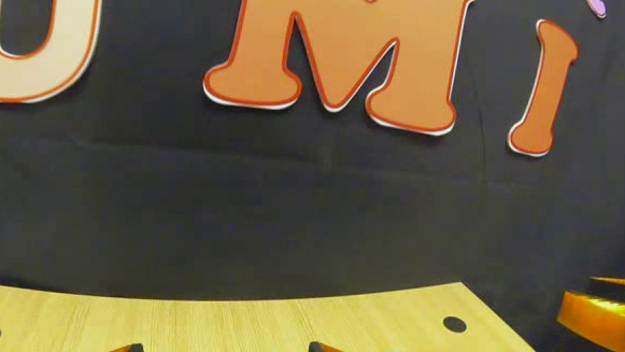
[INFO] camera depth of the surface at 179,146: 16.4 inches.
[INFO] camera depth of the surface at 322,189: 19.7 inches.
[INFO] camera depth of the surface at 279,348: 19.0 inches.
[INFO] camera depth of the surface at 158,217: 17.6 inches.
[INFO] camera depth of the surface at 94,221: 16.4 inches.
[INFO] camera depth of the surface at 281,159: 18.2 inches.
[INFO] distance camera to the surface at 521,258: 31.6 inches.
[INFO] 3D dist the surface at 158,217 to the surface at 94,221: 3.9 inches.
